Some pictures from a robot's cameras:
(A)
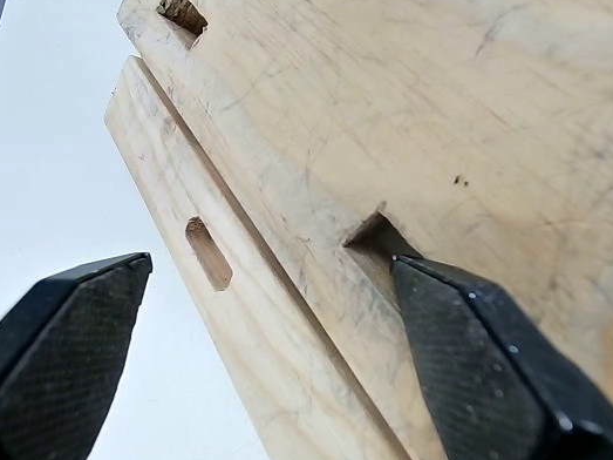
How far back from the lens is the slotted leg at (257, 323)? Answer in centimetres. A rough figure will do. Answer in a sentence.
The camera is 11 cm from the slotted leg at (257, 323).
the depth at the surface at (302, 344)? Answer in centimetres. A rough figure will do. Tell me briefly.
Around 11 cm.
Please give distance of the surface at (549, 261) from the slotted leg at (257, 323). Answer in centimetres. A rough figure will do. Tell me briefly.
Straight line: 8 cm.
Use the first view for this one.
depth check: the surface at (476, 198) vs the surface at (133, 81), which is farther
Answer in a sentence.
The farther one is the surface at (133, 81).
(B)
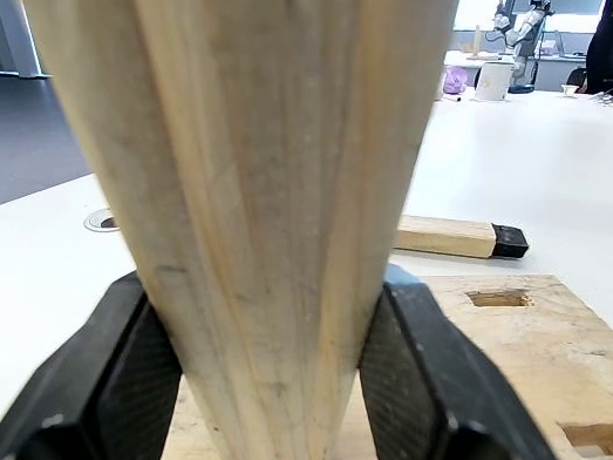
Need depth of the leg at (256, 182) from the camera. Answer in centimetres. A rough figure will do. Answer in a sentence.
Its depth is about 5 cm.
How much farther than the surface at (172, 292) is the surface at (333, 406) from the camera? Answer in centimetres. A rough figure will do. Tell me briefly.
Around 3 cm, I think.
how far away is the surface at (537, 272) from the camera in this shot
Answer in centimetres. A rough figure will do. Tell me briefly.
Looks like 30 cm.
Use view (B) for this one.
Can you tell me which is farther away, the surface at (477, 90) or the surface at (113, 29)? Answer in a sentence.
The surface at (477, 90) is deeper.
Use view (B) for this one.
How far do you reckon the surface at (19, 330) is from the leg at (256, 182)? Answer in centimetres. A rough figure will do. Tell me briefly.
Roughly 23 cm in a straight line.
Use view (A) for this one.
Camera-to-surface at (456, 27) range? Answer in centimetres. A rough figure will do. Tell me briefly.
Estimated at 10 cm.
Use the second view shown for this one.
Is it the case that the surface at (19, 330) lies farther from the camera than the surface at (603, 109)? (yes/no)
No.
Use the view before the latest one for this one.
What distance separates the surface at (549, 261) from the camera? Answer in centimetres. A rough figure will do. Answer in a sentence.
The surface at (549, 261) sits about 8 cm away.
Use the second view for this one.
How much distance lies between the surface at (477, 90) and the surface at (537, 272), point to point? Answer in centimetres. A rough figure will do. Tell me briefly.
Estimated: 91 cm.
